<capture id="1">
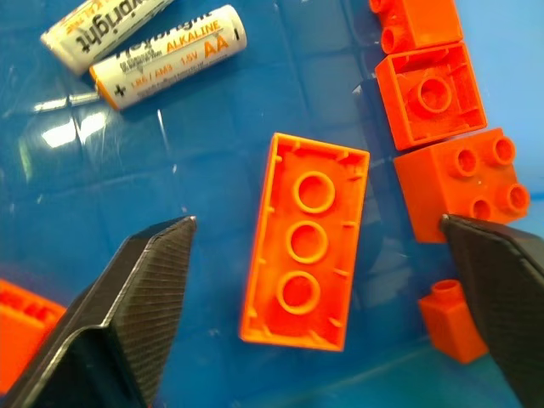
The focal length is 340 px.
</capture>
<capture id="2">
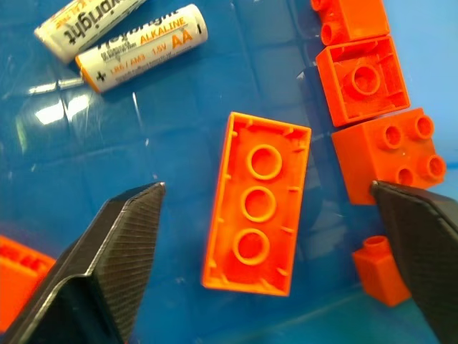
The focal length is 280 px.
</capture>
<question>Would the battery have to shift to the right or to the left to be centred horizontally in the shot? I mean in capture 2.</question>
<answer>Right.</answer>
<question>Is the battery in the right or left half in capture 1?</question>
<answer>Left.</answer>
